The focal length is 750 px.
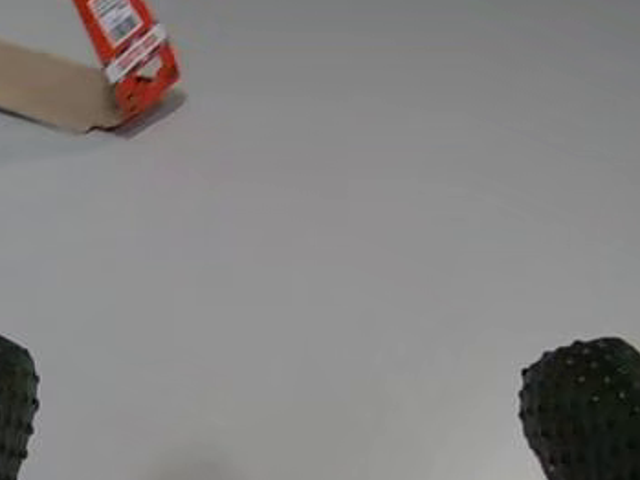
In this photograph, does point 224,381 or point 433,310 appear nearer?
point 224,381

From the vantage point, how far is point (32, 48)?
34.1cm

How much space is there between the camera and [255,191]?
9.89 inches

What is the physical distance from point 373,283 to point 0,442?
0.14 m

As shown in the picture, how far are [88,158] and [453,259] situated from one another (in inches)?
5.09

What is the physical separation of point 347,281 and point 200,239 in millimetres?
46

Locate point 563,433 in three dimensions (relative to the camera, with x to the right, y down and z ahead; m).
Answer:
(0.030, 0.024, 0.095)

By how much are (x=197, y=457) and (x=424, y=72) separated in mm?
267

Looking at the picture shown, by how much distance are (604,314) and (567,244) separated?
3.7 cm

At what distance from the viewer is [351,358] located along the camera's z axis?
0.605 feet

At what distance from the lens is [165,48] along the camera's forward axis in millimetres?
289

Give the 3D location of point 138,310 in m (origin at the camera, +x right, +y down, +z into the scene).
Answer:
(-0.047, 0.018, 0.188)

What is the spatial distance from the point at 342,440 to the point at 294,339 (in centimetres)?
3.5

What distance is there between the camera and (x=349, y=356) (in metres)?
0.18

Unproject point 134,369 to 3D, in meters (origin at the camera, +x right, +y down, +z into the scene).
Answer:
(-0.044, 0.031, 0.170)

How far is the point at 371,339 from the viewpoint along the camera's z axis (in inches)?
7.56

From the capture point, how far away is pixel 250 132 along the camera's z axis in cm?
29.0

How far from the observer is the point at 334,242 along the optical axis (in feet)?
0.76

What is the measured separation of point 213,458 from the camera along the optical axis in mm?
150
